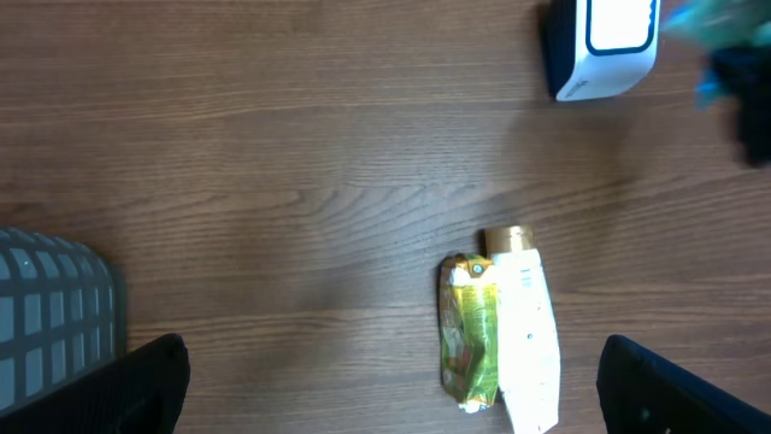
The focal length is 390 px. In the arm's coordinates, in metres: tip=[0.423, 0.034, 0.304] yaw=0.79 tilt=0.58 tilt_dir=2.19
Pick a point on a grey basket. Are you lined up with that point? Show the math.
Grey basket: at (63, 288)
Where the gripper would land: (352, 284)
Offset right in the picture ≈ -0.212 m
Offset up in the picture ≈ 0.001 m
Picture right, in the arm's axes = (cos(yaw), sin(yaw)) = (cos(0.79), sin(0.79)) = (0.704, 0.710)
Picture up, in the arm's axes = (-sin(yaw), cos(yaw)) = (-0.710, 0.704)
Move = offset right × picture right + offset up × picture up = -0.212 × (0.704, 0.710) + 0.001 × (-0.710, 0.704) = (-0.150, -0.150) m
New position = tip + move = (0.423, 0.034) + (-0.150, -0.150) = (0.273, -0.116) m
Distance to move = √((-0.150)² + (-0.150)²) = 0.212 m
Lined up (within 0.02 m)? 0.212 ≥ 0.02, so no
